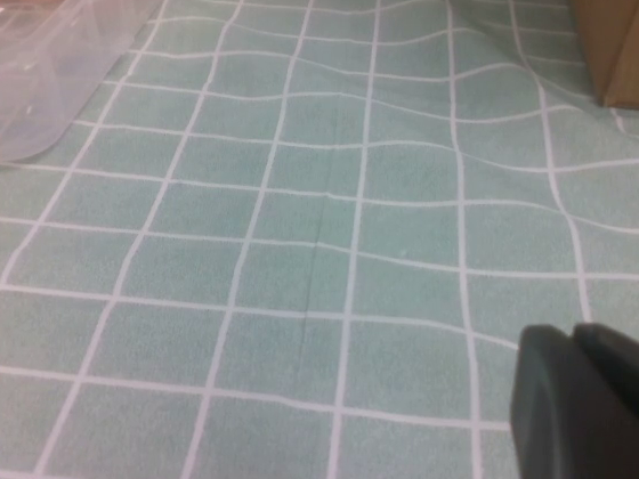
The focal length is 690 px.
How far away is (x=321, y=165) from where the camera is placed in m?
0.34

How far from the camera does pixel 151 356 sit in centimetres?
25.7

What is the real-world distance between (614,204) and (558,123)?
6.6 cm

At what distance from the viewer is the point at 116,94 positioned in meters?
0.39

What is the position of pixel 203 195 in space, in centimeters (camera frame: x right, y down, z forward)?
(-5.5, -2.1, 32.5)

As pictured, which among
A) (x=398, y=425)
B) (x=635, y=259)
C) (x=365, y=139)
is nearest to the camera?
(x=398, y=425)

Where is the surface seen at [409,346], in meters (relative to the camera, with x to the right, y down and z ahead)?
(0.034, 0.040, 0.261)

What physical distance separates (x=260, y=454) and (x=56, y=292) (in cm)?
11.3

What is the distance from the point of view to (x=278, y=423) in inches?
9.32

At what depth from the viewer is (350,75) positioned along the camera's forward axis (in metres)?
0.41

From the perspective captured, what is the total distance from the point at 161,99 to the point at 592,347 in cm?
32.2

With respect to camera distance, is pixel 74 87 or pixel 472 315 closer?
pixel 472 315

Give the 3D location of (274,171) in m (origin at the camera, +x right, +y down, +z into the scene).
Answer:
(-0.022, -0.033, 0.338)

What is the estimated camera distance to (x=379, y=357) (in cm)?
25.7

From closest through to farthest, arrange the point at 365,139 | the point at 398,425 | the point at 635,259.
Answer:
the point at 398,425 → the point at 635,259 → the point at 365,139

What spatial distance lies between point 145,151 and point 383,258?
0.457 feet

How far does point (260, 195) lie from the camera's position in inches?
12.78

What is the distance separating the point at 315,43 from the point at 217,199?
15.7cm

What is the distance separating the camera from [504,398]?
0.24m

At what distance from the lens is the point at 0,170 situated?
1.108 feet

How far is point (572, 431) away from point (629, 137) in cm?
32.1

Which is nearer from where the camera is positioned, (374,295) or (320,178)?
(374,295)

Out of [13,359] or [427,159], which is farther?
[427,159]
